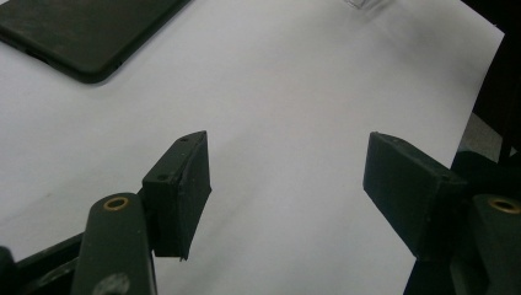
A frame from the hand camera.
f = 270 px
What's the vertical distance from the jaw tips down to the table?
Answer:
The drop is 66 mm.
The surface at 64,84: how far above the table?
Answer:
It's 0 mm up.
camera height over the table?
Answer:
It's 157 mm up.
